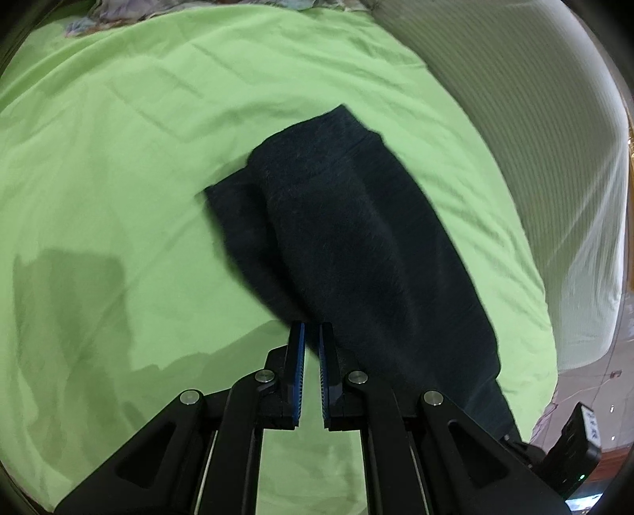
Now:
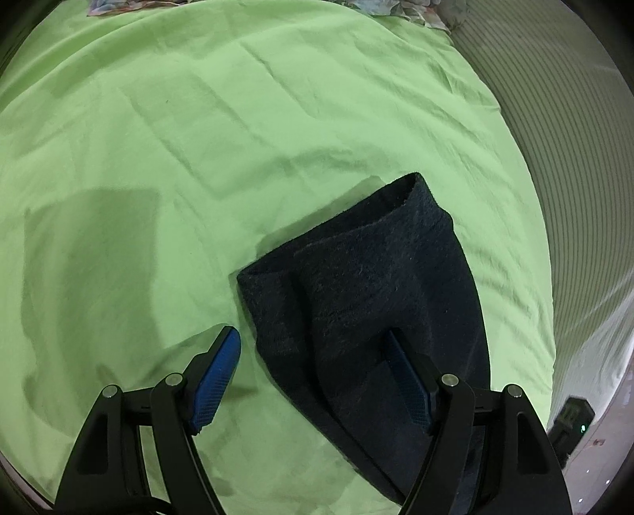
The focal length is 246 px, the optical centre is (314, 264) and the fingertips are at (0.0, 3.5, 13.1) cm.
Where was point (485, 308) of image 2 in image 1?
[448, 228]
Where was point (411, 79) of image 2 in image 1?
[332, 51]
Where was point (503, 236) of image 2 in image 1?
[448, 166]
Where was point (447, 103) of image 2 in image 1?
[369, 65]
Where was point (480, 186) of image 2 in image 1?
[413, 125]
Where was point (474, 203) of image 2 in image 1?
[410, 139]
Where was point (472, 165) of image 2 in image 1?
[401, 110]
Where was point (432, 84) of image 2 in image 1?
[352, 53]
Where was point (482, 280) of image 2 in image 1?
[437, 204]
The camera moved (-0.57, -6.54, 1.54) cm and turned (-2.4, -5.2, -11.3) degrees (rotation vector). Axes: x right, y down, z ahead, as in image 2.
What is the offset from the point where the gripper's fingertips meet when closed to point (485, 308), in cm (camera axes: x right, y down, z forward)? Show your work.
Match in image 1: (448, 228)
Lens distortion: too large to triangulate
Estimated depth ≈ 21.8 cm
Right of the camera ≈ 18.7 cm
Down from the camera ≈ 4.8 cm
From the fingertips = (right, down, depth) - fingertips = (18.7, 4.8, 21.8) - (0.0, 3.5, 13.1) = (18.7, 1.3, 8.7) cm
Between the fingers? no
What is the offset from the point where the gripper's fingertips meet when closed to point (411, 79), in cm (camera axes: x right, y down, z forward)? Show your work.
Match in image 1: (332, 51)
Lens distortion: too large to triangulate
Estimated depth ≈ 17.2 cm
Right of the camera ≈ 9.4 cm
Down from the camera ≈ -17.8 cm
From the fingertips = (right, down, depth) - fingertips = (9.4, -17.8, 17.2) - (0.0, 3.5, 13.1) = (9.4, -21.3, 4.1) cm
Between the fingers? no
